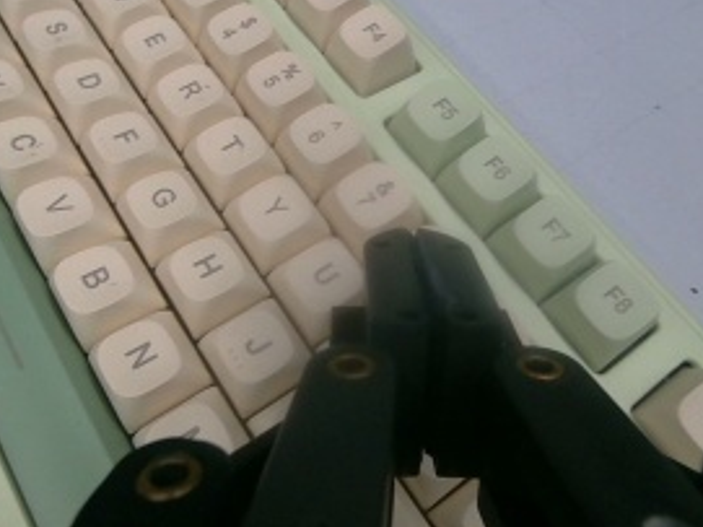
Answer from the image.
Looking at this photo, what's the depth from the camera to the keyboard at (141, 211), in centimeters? 11.8
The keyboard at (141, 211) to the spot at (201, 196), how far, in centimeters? 1.3
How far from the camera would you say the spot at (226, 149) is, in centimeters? 12.7
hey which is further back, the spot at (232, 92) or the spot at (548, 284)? spot at (232, 92)
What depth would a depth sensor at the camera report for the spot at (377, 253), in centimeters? 10.2
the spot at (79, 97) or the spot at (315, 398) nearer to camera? spot at (315, 398)
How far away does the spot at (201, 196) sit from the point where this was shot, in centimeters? 12.4
